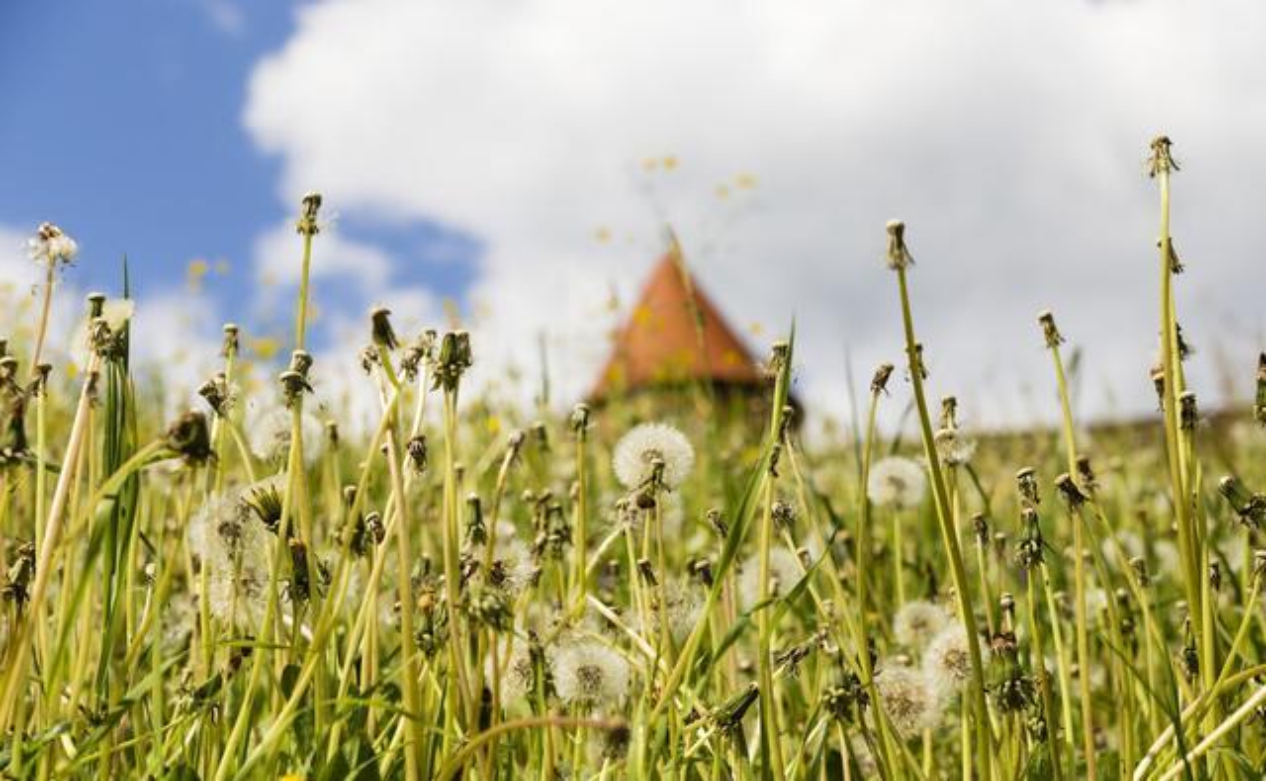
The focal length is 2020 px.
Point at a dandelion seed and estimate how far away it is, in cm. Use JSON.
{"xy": [651, 453], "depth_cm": 110.4}
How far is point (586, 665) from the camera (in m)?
1.076
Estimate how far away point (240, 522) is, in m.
1.070
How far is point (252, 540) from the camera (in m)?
1.081
